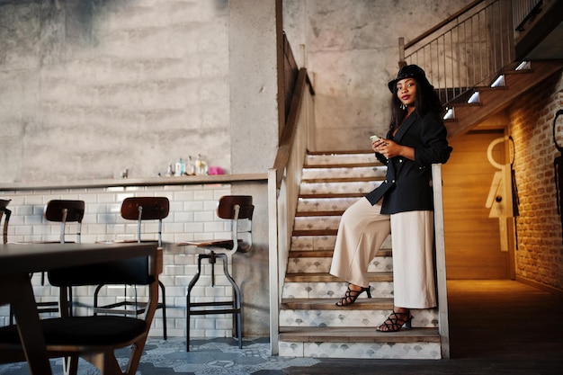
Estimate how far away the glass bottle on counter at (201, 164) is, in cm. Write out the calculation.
Endpoints: (200, 154), (199, 175)
Physical span ≈ 21.0 cm
Span in pixels = √((200 - 199)² + (175 - 154)²) = 21 px
Focal length ≈ 520 px
Depth = focal length × physical span / span in pixels = 520 × 21.0 / 21 = 520.0 cm
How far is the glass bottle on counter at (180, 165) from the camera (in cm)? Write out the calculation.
Endpoints: (180, 157), (180, 176)
Physical span ≈ 18.2 cm
Span in pixels = 176 - 157 = 19 px
Depth = focal length × physical span / span in pixels = 520 × 18.2 / 19 = 498.1 cm
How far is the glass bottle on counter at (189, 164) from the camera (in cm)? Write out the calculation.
Endpoints: (190, 155), (190, 175)
Physical span ≈ 20.0 cm
Span in pixels = 175 - 155 = 20 px
Depth = focal length × physical span / span in pixels = 520 × 20.0 / 20 = 520.0 cm
